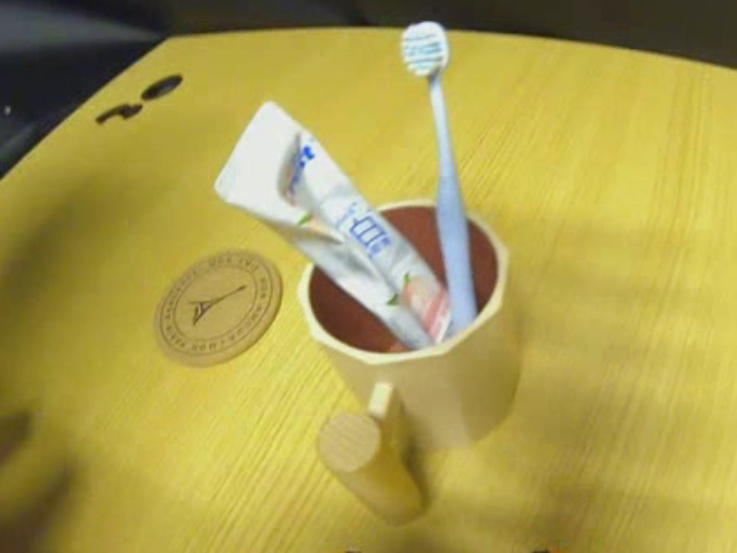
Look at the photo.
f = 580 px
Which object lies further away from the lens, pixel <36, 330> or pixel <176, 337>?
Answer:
pixel <36, 330>
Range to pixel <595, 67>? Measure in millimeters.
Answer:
418 millimeters
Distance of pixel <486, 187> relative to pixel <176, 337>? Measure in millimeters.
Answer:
223 millimeters
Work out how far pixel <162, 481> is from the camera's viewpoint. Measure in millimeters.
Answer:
269 millimeters
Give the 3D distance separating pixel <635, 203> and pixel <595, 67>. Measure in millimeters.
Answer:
187 millimeters
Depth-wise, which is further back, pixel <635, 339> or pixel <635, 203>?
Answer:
pixel <635, 203>
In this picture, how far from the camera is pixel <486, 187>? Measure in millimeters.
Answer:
355 millimeters
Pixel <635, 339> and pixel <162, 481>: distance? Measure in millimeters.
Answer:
257 millimeters
